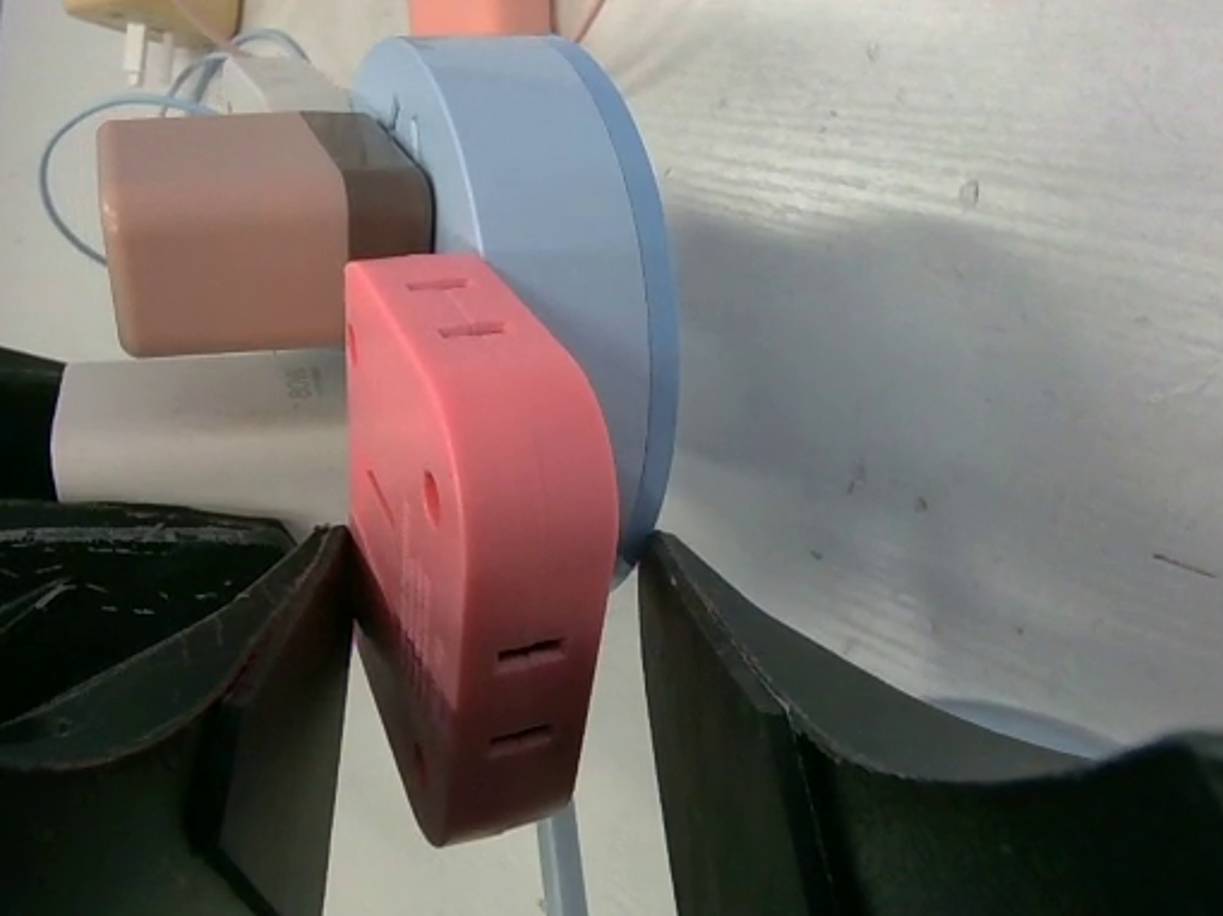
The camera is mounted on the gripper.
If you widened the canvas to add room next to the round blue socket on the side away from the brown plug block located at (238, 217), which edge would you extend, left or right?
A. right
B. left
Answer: A. right
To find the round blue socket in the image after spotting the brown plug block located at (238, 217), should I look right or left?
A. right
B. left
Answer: A. right
